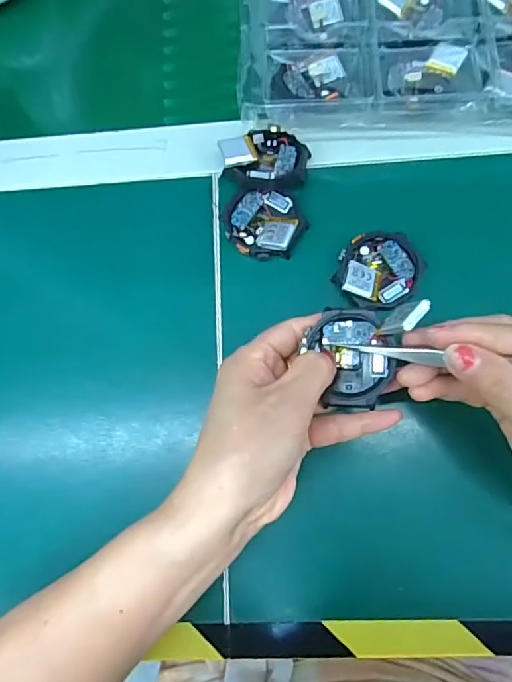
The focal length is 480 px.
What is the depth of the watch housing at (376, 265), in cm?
30.0
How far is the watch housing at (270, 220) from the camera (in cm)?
30.9
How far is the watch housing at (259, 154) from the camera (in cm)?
31.4
